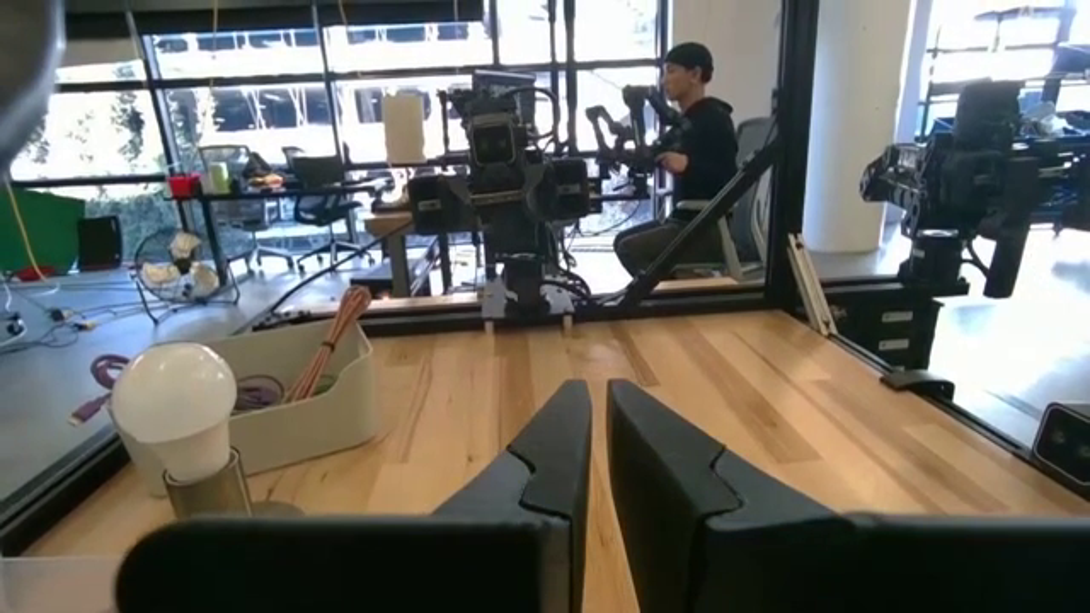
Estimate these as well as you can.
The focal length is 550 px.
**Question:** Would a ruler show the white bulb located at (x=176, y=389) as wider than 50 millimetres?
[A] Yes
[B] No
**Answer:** [A]

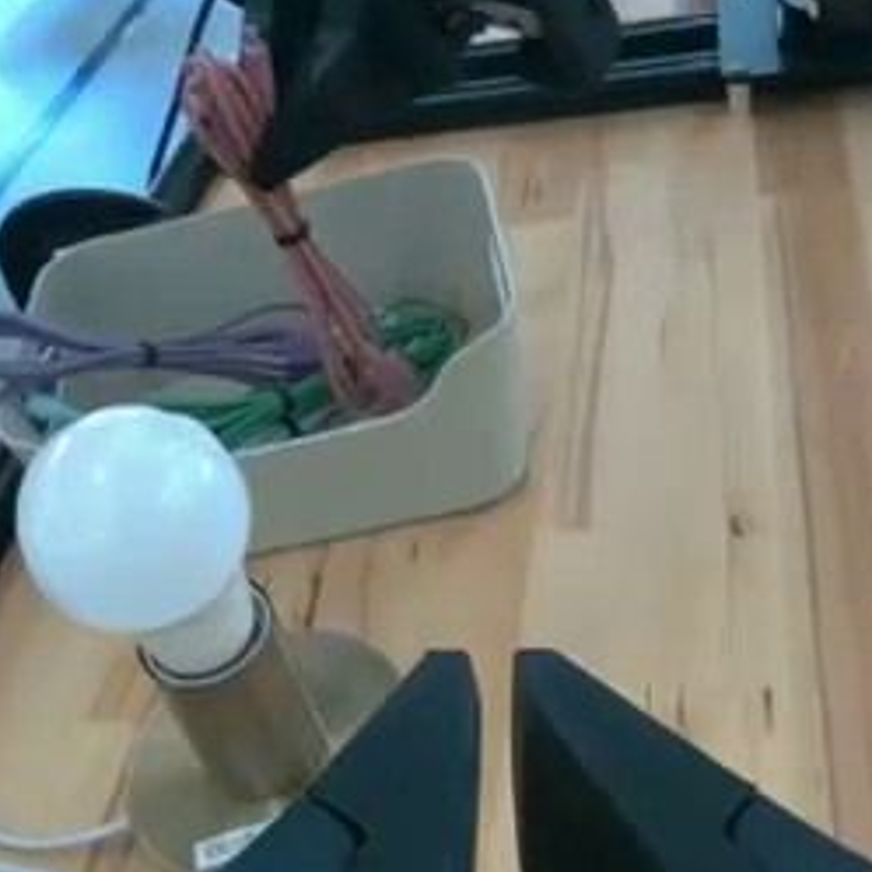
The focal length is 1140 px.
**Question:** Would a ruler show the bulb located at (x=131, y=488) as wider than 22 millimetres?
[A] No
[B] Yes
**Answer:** [B]

